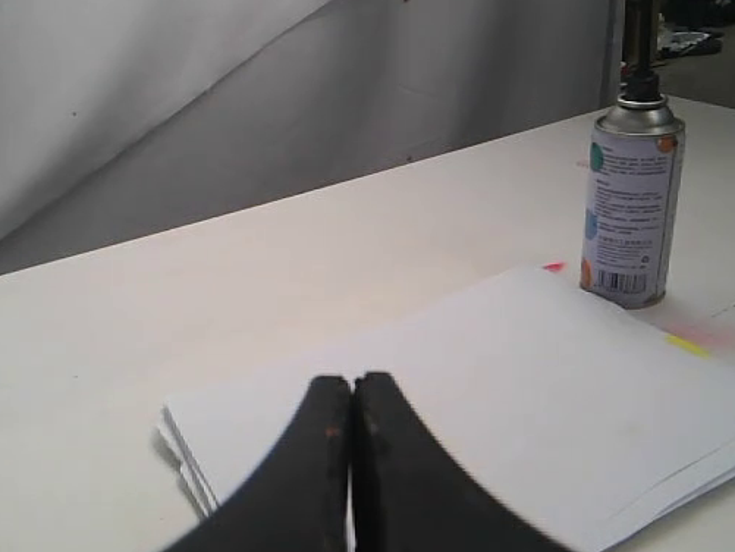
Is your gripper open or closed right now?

My gripper looks closed, with its two fingers nearly together.

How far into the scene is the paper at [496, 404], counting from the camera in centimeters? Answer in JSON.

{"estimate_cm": 43.8}

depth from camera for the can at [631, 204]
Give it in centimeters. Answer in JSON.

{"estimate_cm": 50.3}

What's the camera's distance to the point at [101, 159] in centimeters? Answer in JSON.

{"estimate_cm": 89.0}

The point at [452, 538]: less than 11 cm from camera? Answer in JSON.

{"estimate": true}

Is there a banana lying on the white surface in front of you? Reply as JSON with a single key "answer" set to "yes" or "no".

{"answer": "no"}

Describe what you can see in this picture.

A spray can with a printed label stands on a white table next to a stack of white paper, with a pale grey sheet behind the table and dark gripper fingers in the foreground.

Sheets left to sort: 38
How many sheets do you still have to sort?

I have 38 sheets left to sort.

